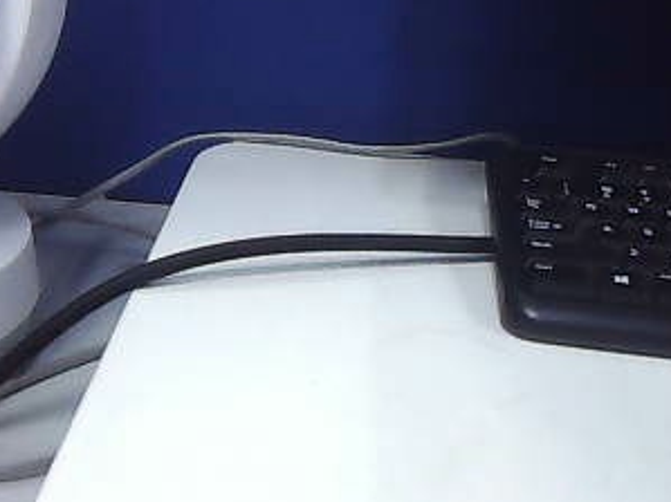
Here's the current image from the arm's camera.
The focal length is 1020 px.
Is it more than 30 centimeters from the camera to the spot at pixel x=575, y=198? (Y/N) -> Y
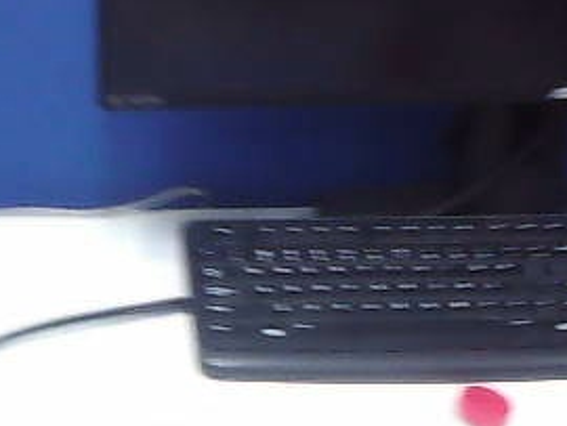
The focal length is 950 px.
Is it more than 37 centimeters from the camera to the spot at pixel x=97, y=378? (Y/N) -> Y
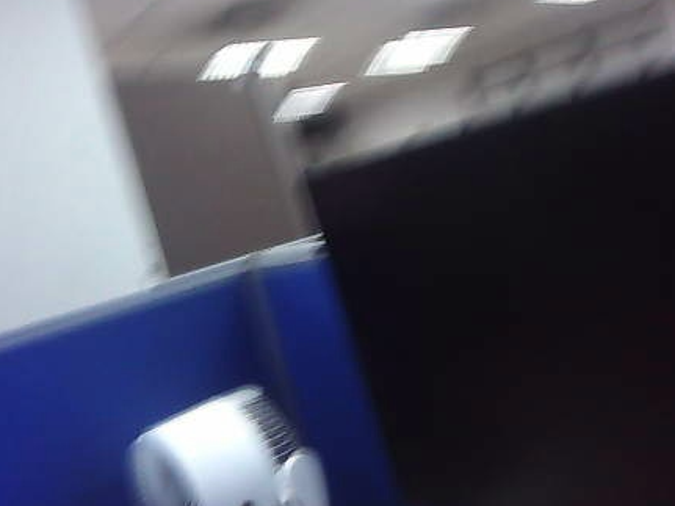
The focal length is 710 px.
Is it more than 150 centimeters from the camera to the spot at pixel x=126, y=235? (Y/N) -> Y
